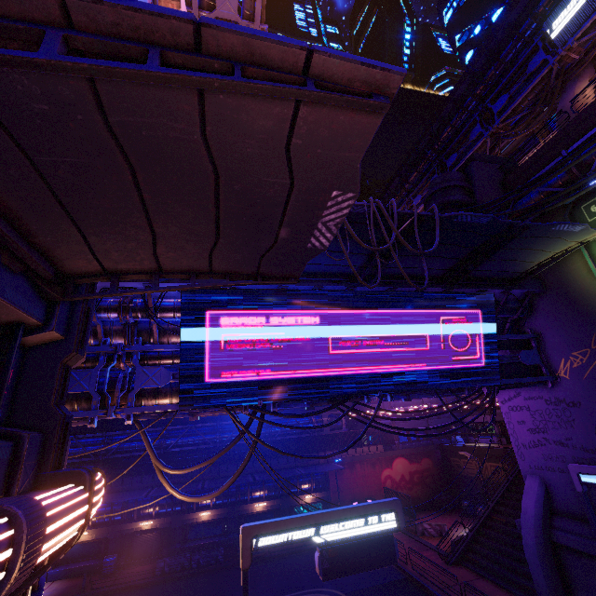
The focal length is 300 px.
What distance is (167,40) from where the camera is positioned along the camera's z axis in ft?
7.25

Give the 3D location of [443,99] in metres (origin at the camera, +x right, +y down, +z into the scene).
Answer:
(36.68, -50.04, 75.00)

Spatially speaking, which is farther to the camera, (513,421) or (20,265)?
(513,421)

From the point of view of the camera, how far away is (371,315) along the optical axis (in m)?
12.6

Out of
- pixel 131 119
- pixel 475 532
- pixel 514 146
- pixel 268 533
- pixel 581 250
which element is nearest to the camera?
pixel 131 119

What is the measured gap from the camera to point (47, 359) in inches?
195

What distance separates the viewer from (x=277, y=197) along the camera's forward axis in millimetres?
3828

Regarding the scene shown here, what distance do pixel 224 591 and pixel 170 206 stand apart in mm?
26918

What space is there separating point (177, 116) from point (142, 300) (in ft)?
33.9

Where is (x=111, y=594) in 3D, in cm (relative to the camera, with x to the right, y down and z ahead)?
(-1333, 2118, 2128)

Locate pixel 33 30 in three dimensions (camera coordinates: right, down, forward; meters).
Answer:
(-1.80, -1.82, 2.03)

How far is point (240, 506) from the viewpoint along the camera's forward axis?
28.5 metres

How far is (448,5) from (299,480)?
111 m

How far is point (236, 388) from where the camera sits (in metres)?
11.0

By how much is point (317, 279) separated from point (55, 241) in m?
9.39

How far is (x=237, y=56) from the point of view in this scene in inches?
92.4

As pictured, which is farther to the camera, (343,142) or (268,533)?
(268,533)

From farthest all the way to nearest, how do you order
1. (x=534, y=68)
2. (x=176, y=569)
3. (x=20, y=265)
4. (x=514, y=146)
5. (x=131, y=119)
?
1. (x=514, y=146)
2. (x=534, y=68)
3. (x=176, y=569)
4. (x=20, y=265)
5. (x=131, y=119)

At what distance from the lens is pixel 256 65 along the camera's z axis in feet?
7.93

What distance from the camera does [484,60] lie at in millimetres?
34594

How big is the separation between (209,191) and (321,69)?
1.84 m

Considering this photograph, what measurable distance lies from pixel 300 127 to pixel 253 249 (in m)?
2.28

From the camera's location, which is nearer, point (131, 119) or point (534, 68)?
point (131, 119)
